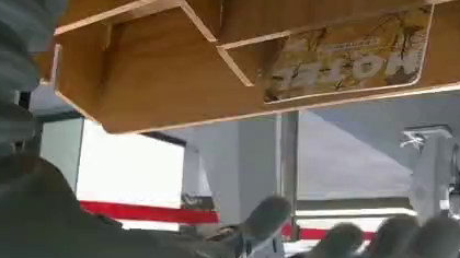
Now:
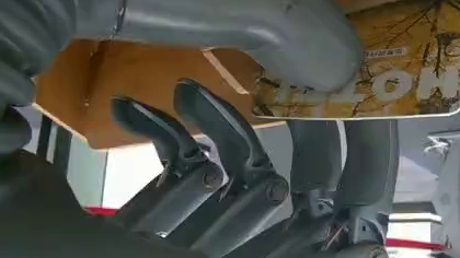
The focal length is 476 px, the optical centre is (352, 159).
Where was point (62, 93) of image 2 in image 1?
[79, 81]
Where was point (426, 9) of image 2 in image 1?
[399, 15]
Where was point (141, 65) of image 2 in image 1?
[150, 58]
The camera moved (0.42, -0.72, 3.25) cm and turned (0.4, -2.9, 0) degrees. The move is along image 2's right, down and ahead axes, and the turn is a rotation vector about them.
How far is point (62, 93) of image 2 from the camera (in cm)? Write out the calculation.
In image 1: (79, 81)
Lens distortion: small
Without the rotation = (79, 81) rotated by (-0.4, 2.9, 0) degrees = (110, 86)
Disparity in x = 110 - 62 = 48 px
Pixels from centre = 110 - 352 = -242 px
Depth = (focal length × move right - pixels from centre × move ahead) / disparity = (476 × 0.42 - (-242) × 3.25) / 48 = (199.92 - (-786.5)) / 48 = 986.42 / 48 = 20.6 cm
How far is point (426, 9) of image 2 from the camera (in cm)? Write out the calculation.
In image 1: (399, 15)
Lens distortion: small
Without the rotation = (399, 15) rotated by (-0.4, 2.9, 0) degrees = (423, 18)
Disparity in y = 18 - 9 = 9 px, too small to triangulate
Depth ≈ 12.4 cm
